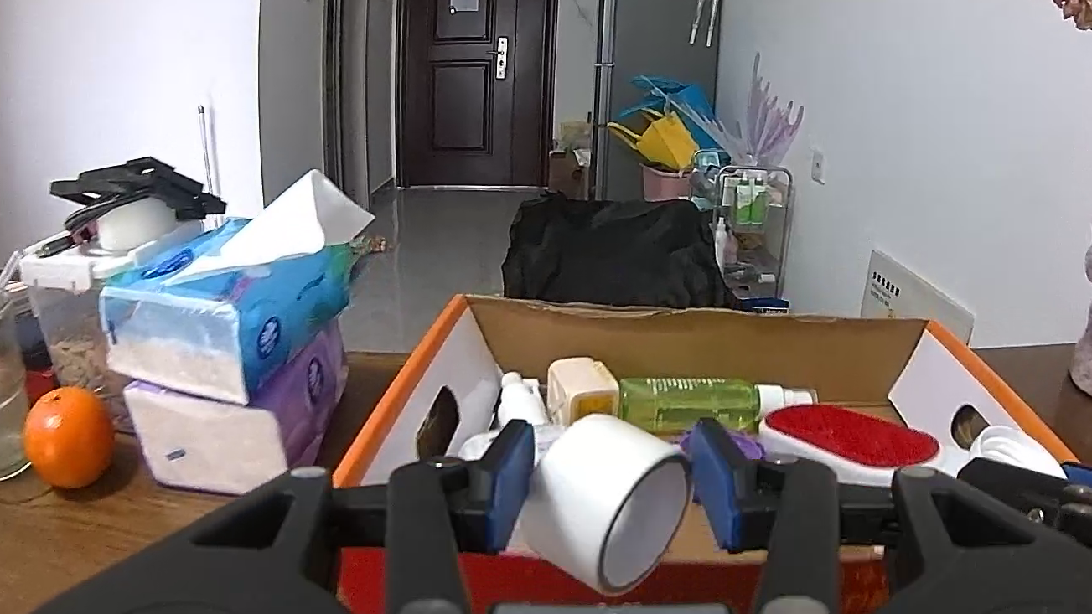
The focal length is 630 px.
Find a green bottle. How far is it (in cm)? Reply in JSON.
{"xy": [659, 404], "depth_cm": 37.6}
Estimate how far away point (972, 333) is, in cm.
103.6
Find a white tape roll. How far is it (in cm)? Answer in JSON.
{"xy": [602, 513], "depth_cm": 12.4}
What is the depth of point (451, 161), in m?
4.48
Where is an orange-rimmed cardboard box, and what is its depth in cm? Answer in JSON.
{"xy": [910, 374], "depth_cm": 40.7}
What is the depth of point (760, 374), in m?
0.42
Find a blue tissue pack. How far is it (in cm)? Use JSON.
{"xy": [216, 336], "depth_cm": 25.2}
